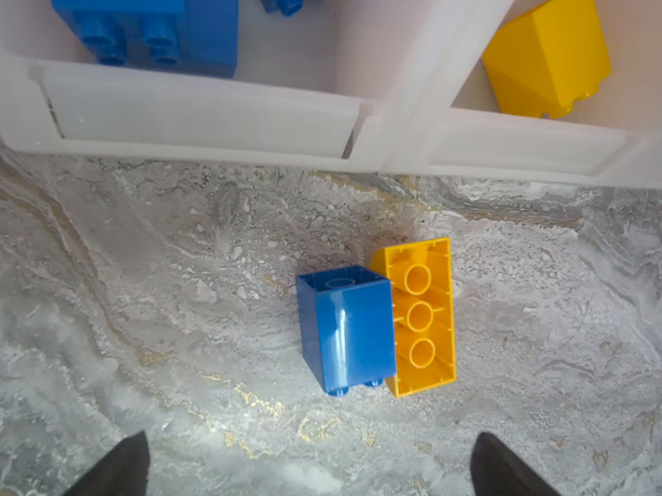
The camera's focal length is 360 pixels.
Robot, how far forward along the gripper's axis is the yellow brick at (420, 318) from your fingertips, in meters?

0.071 meters

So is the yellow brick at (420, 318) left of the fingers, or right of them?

Right

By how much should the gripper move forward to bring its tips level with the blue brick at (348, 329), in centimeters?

5.0 centimeters

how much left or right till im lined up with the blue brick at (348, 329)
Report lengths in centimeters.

Right by 1.5 centimeters

